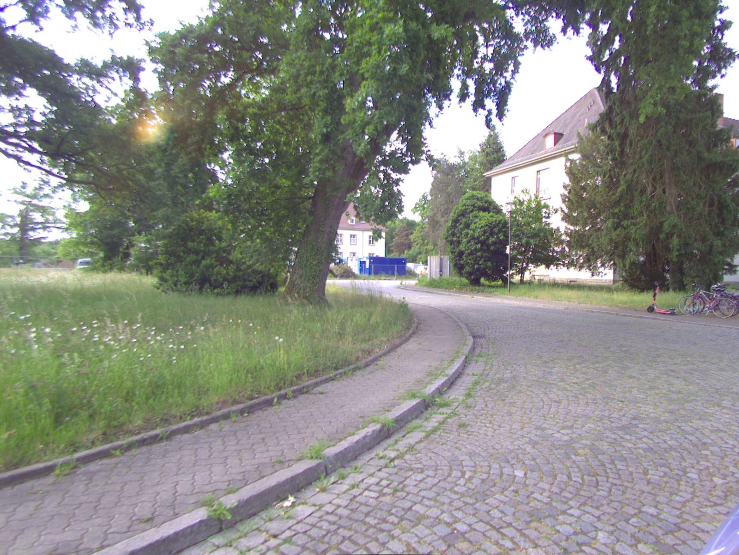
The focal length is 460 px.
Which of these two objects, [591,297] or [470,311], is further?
[591,297]

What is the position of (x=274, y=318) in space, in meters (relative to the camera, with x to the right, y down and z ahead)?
(-2.04, 0.87, 10.02)

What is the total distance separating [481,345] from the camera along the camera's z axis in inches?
381

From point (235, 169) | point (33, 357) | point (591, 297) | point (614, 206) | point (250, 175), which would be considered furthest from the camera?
point (614, 206)

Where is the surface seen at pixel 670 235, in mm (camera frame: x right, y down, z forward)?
(14360, -1917, 21258)

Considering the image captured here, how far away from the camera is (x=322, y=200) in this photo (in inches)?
536

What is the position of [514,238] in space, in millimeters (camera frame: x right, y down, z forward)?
(9376, -2426, 29150)

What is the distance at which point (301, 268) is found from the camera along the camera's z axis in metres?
13.8

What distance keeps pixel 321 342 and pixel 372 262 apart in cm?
5891

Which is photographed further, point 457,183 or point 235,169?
point 457,183

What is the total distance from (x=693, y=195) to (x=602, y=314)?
10200mm

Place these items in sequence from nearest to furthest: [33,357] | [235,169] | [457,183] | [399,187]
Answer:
[33,357], [399,187], [235,169], [457,183]

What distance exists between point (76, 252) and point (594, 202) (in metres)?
40.4

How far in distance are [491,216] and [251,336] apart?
24825 millimetres

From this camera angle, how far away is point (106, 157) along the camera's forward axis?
67.0 feet

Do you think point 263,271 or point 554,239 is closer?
point 263,271

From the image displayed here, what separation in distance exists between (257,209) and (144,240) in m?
23.1

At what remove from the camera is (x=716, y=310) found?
17232 millimetres

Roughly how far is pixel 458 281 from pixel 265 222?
19722 mm

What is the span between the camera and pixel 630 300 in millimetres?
19838

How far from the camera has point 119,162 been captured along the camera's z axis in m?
19.4

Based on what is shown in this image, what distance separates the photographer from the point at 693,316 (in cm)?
1554

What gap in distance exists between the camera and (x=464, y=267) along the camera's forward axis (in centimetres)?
3222
